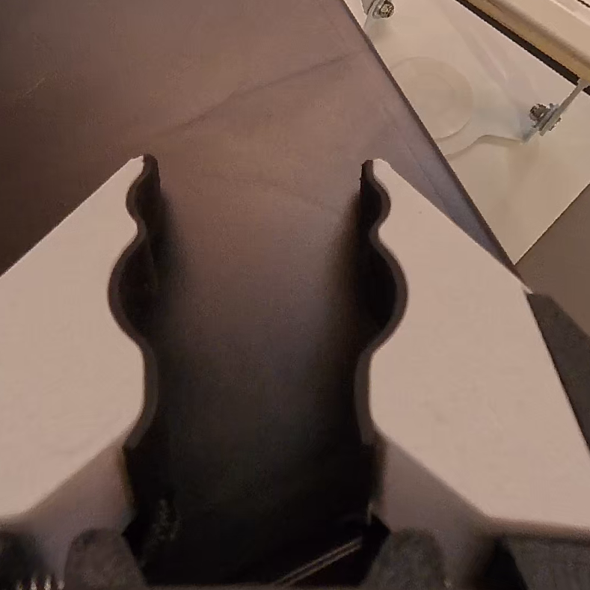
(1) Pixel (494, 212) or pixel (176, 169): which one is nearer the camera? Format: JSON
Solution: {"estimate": "pixel (176, 169)"}
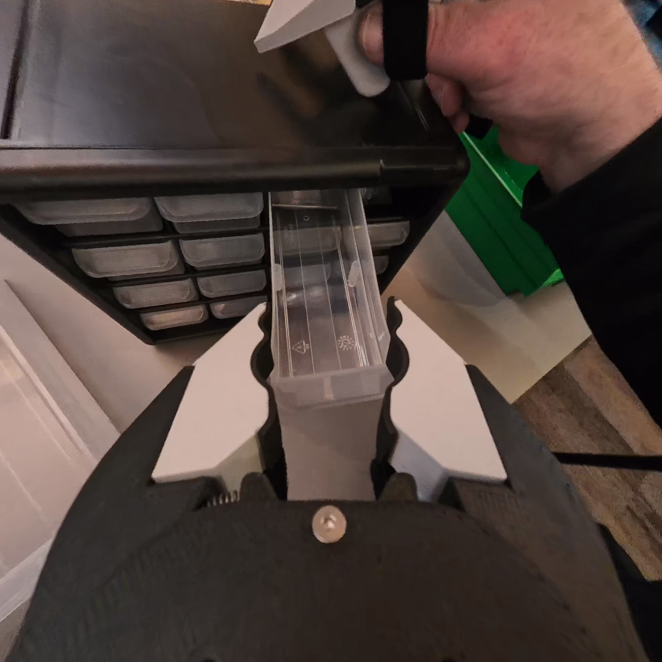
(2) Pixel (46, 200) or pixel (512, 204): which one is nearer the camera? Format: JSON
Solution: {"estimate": "pixel (46, 200)"}
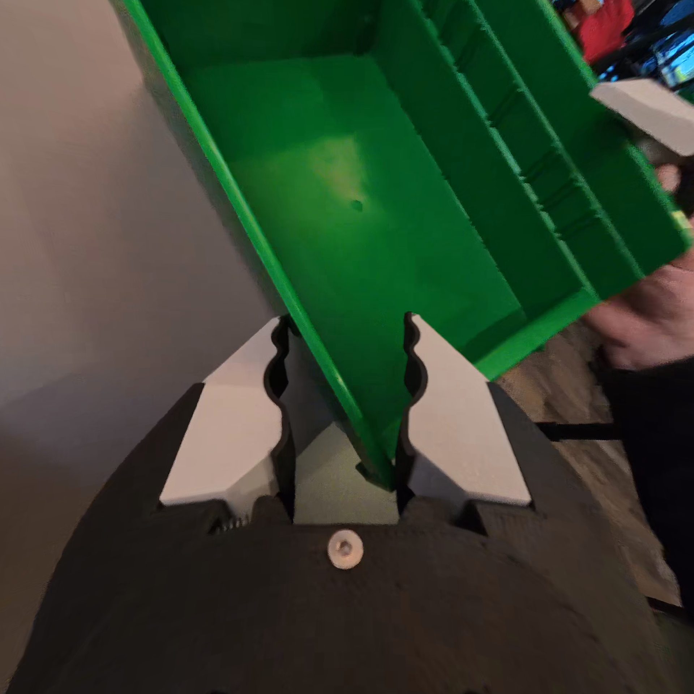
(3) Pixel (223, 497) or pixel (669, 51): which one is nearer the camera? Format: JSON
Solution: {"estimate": "pixel (223, 497)"}
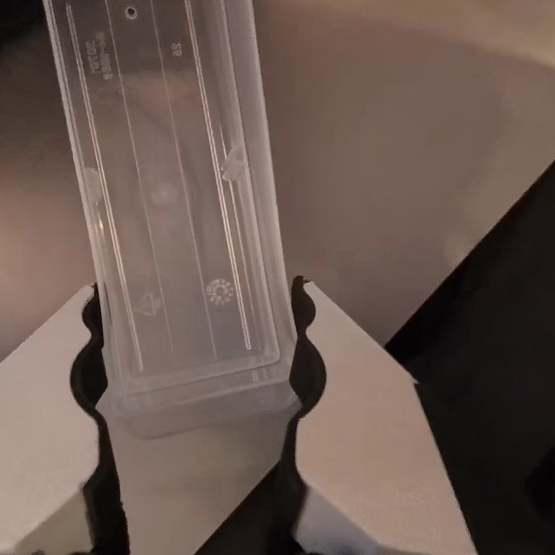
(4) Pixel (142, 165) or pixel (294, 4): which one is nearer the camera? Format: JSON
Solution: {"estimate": "pixel (142, 165)"}
